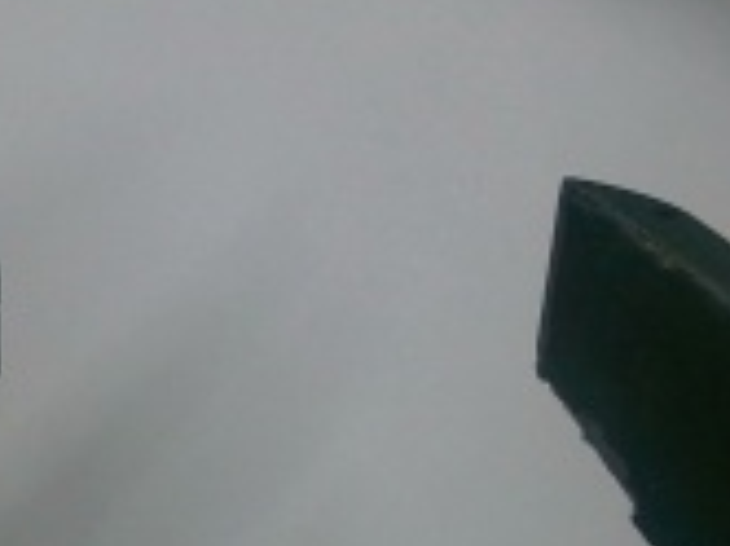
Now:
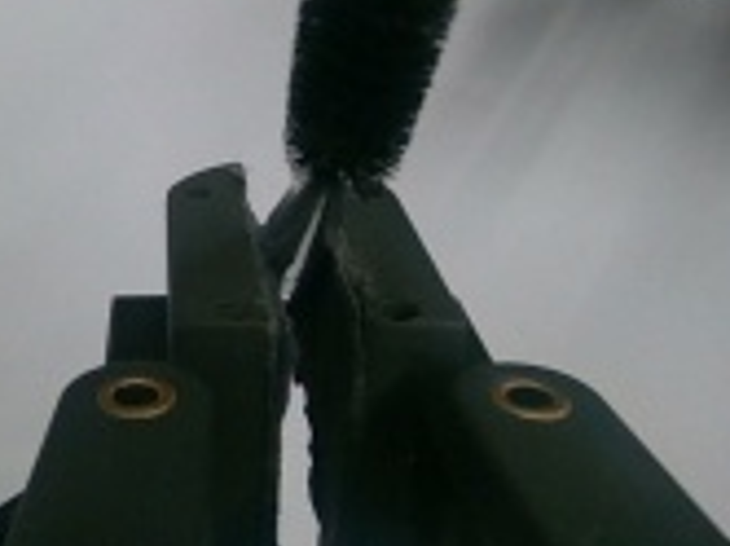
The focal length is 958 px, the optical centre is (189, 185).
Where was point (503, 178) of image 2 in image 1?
[600, 163]
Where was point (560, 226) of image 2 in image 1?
hidden
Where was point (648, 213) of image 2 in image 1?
out of view
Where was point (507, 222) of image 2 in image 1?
hidden
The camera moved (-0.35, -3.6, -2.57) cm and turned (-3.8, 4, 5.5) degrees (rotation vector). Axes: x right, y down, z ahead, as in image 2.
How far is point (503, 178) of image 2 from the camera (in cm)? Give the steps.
Same point in image 1: (600, 163)
Lens distortion: small
Corrected for the turn = (600, 163) rotated by (3.8, -4, -5.5) degrees = (518, 65)
Disparity in y = 65 - 178 = -113 px
Pixels from centre = 65 - 185 = -120 px
Depth = (focal length × move down - pixels from centre × move ahead) / disparity = (958 × (-3.6) - (-120) × (-2.57)) / (-113) = (-3448.8 - 308.4) / (-113) = -3757.2 / (-113) = 33.2 cm
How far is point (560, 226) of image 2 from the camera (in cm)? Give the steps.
Same point in image 1: hidden, so can't triangulate
Depth by eye ≈ 32.6 cm
